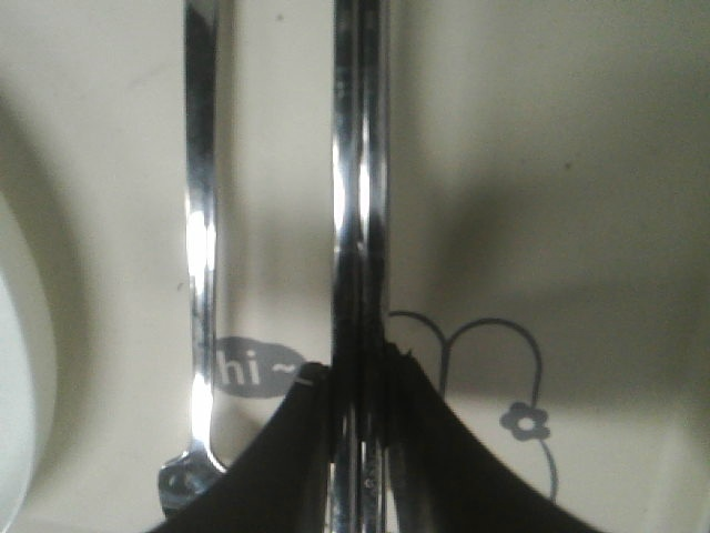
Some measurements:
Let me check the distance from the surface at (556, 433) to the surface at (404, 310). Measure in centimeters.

About 4.9 cm

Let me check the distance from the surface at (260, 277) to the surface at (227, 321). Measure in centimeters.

About 1.6 cm

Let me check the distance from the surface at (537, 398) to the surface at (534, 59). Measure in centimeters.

About 7.9 cm

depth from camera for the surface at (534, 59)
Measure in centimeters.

About 11.3 cm

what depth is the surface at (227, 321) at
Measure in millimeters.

About 145 mm

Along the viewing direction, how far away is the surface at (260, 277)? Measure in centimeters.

About 13.9 cm

